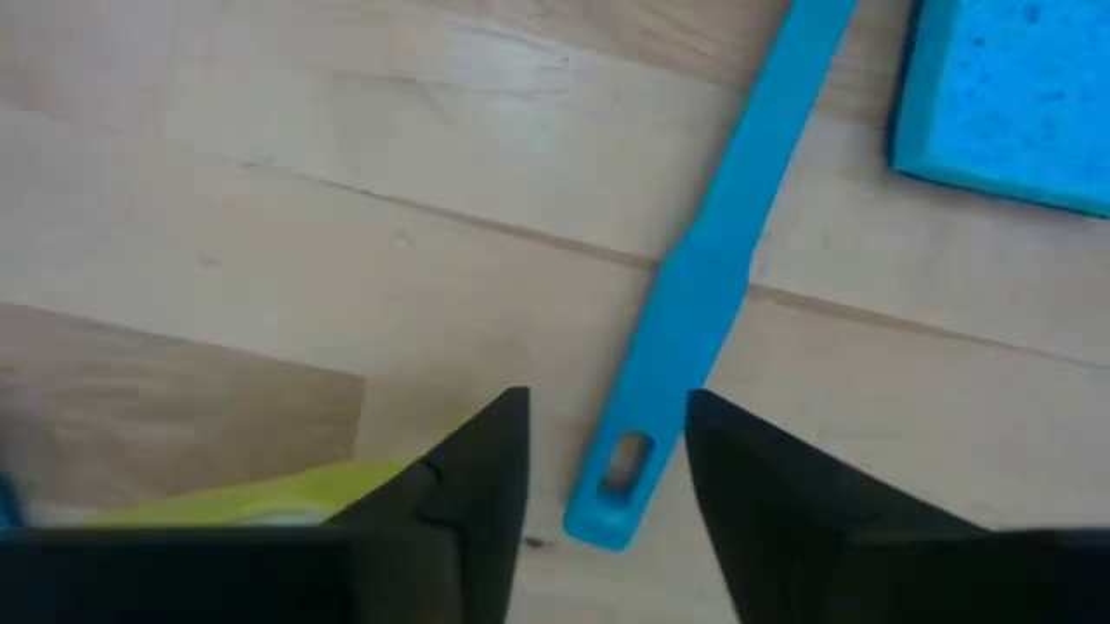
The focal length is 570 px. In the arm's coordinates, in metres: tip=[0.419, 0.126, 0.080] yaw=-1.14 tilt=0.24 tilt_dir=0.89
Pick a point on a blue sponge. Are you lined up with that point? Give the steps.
Blue sponge: pixel (1017, 96)
Where the gripper would land: (613, 362)
Error right in the image ≈ 0.092 m
Error up in the image ≈ 0.066 m
Image right, in the arm's axes = (cos(yaw), sin(yaw)) = (cos(-1.14), sin(-1.14)) = (0.418, -0.909)
Image up, in the arm's axes = (-sin(yaw), cos(yaw)) = (0.909, 0.418)
Move = error right × image right + error up × image up = 0.092 × (0.418, -0.909) + 0.066 × (0.909, 0.418) = (0.098, -0.056) m
Target = tip + move = (0.419, 0.126) + (0.098, -0.056) = (0.517, 0.070) m
Distance to move = √(0.098² + (-0.056)²) = 0.113 m
Lined up (within 0.02 m)? 0.113 ≥ 0.02, so no
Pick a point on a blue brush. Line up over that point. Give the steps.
Blue brush: pixel (696, 330)
Where the gripper would land: (613, 362)
Error right in the image ≈ 0.021 m
Error up in the image ≈ 0.009 m
Image right, in the arm's axes = (cos(yaw), sin(yaw)) = (cos(-1.14), sin(-1.14)) = (0.418, -0.909)
Image up, in the arm's axes = (-sin(yaw), cos(yaw)) = (0.909, 0.418)
Move = error right × image right + error up × image up = 0.021 × (0.418, -0.909) + 0.009 × (0.909, 0.418) = (0.017, -0.015) m
Target = tip + move = (0.419, 0.126) + (0.017, -0.015) = (0.436, 0.111) m
Distance to move = √(0.017² + (-0.015)²) = 0.023 m
Lined up before moving (within 0.02 m)? 0.023 ≥ 0.02, so no
